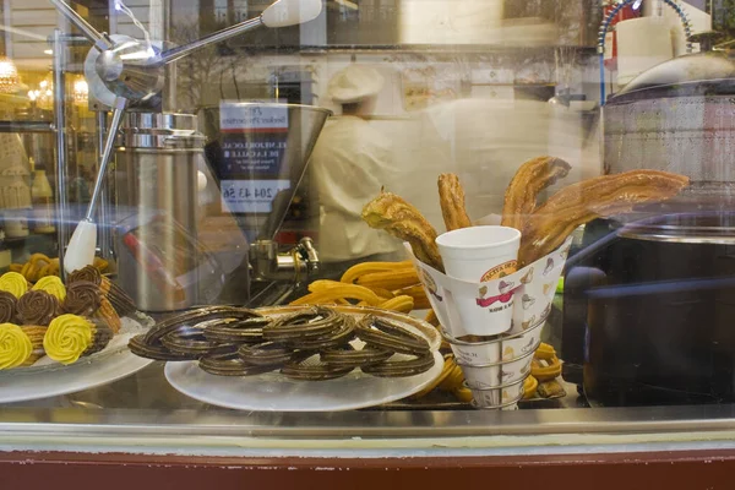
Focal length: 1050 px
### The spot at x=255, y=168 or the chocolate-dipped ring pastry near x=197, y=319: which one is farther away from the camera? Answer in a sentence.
Depth comparison of the spot at x=255, y=168 and the chocolate-dipped ring pastry near x=197, y=319: the farther is the spot at x=255, y=168.

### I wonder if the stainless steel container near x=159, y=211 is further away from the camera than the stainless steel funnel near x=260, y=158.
nope

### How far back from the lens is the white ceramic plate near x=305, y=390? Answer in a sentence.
The camera is separated from the white ceramic plate near x=305, y=390 by 104.5 cm.

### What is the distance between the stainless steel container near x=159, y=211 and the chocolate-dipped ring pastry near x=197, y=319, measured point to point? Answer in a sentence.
The vector from the stainless steel container near x=159, y=211 to the chocolate-dipped ring pastry near x=197, y=319 has a length of 31.1 cm.

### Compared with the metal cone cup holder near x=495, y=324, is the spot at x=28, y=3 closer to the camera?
nope

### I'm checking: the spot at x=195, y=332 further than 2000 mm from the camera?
nope

